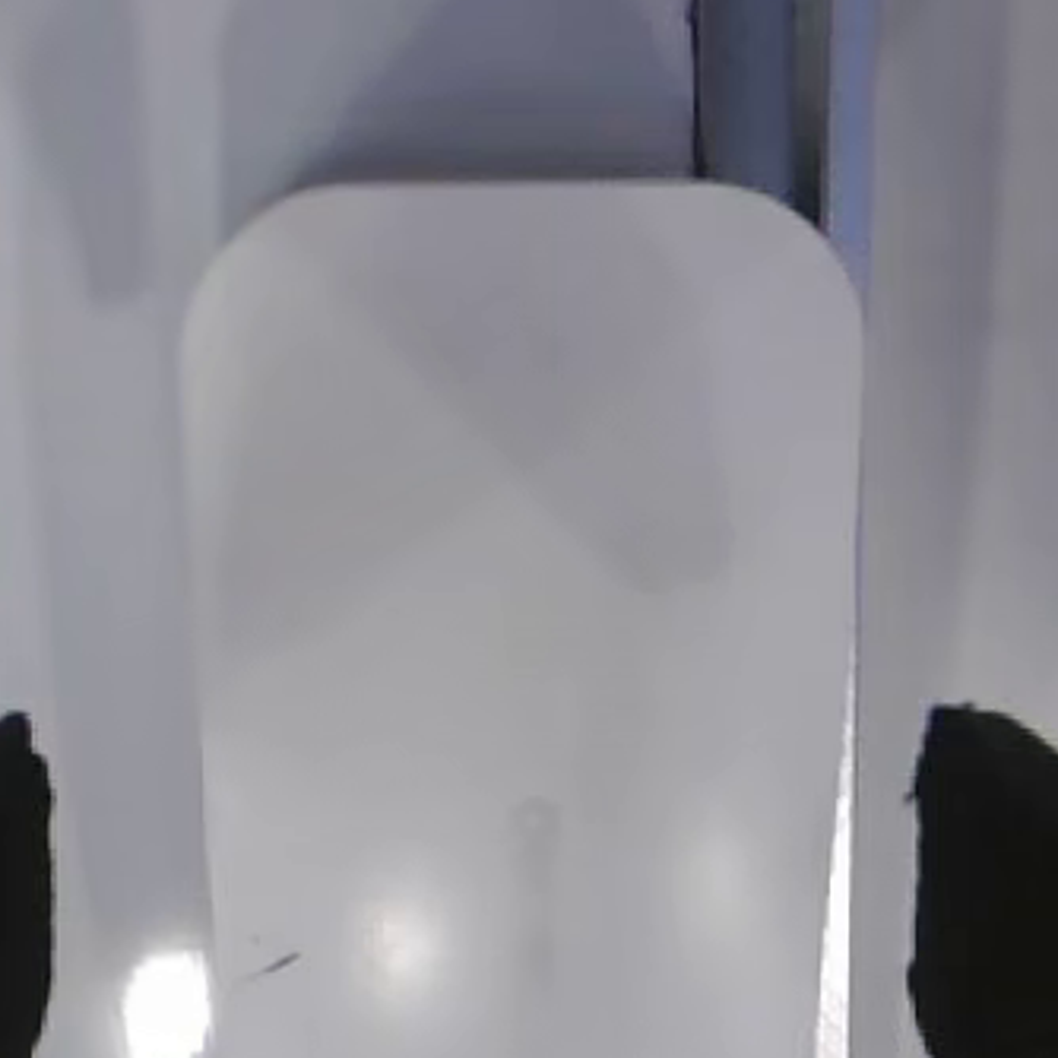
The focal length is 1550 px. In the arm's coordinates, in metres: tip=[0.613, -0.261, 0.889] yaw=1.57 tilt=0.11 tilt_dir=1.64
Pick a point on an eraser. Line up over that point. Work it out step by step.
Eraser: at (521, 733)
Where the gripper would land: (444, 645)
Gap right in the image ~ 0.008 m
Gap up in the image ~ -0.009 m
Image right, in the arm's axes = (cos(yaw), sin(yaw)) = (cos(1.57), sin(1.57)) = (0.001, 1.000)
Image up, in the arm's axes = (-sin(yaw), cos(yaw)) = (-1.000, 0.001)
Move = gap right * image right + gap up * image up = 0.008 * (0.001, 1.000) + (-0.009) * (-1.000, 0.001) = (0.009, 0.008) m
Target = tip + move = (0.613, -0.261) + (0.009, 0.008) = (0.622, -0.253) m
Distance to move = sqrt(0.009**2 + 0.008**2) = 0.012 m
Lined up to begin with (within 0.02 m)? 0.012 < 0.02, so yes
